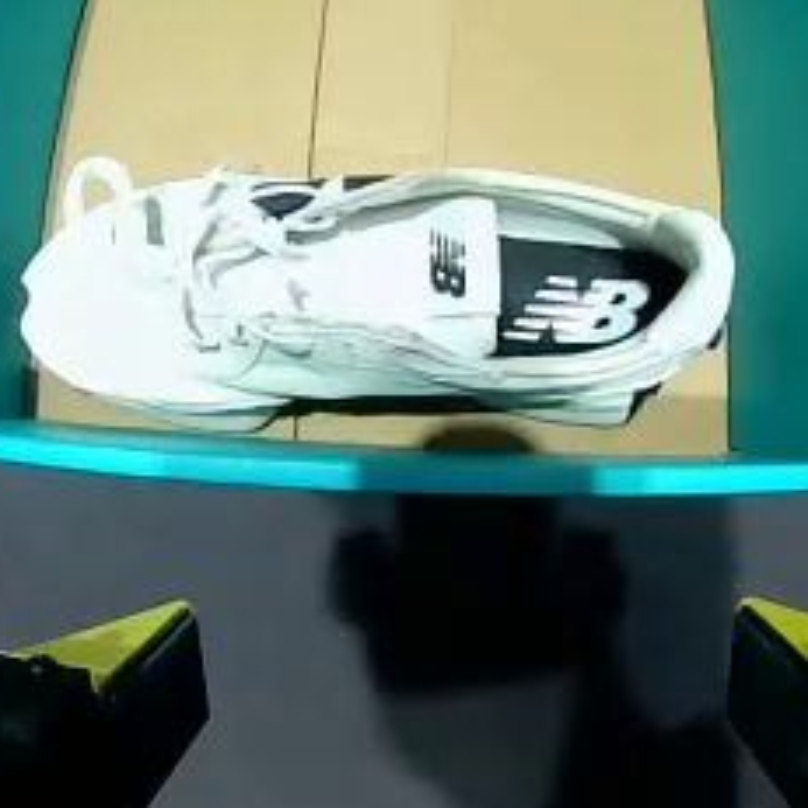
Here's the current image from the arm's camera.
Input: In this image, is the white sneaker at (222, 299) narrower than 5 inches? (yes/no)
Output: yes
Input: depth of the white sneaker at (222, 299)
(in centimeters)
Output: Roughly 25.8 centimeters from the viewpoint.
